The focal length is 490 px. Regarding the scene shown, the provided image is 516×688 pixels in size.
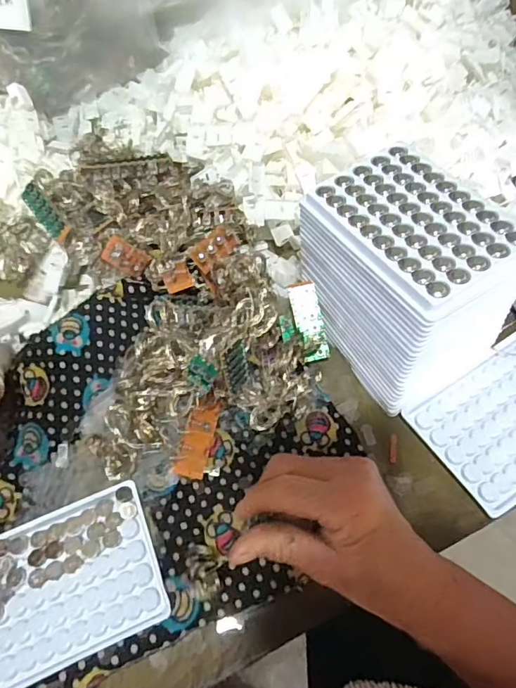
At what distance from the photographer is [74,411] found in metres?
0.376

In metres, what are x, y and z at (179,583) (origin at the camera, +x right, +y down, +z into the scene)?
(-0.052, 0.158, 0.321)

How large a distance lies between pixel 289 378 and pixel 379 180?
156 millimetres

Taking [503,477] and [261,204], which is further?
[261,204]

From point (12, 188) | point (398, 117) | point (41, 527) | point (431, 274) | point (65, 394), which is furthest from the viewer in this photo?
point (12, 188)

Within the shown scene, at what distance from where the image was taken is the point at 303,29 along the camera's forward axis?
1.460 feet

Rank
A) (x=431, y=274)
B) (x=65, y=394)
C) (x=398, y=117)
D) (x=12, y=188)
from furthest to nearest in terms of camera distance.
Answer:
(x=12, y=188)
(x=398, y=117)
(x=65, y=394)
(x=431, y=274)

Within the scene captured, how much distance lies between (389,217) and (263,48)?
0.250m

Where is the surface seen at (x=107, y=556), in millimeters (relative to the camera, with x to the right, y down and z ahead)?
(-102, 143, 329)

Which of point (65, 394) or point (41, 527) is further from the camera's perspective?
point (65, 394)

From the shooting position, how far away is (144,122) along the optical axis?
0.558 m

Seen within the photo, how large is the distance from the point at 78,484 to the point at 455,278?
29.4 centimetres

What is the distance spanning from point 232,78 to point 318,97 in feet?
0.276

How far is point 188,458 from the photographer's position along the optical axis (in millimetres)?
357

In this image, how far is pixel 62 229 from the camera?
0.443 m

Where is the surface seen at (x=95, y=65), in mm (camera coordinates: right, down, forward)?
(-203, -346, 606)

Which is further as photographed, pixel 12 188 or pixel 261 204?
pixel 12 188

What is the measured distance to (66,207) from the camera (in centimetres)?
44.1

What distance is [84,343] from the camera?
0.385 metres

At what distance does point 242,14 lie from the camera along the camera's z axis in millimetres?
482

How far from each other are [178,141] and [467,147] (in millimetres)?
280

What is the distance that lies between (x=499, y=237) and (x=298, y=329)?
0.157 metres

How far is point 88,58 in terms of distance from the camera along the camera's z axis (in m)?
0.605
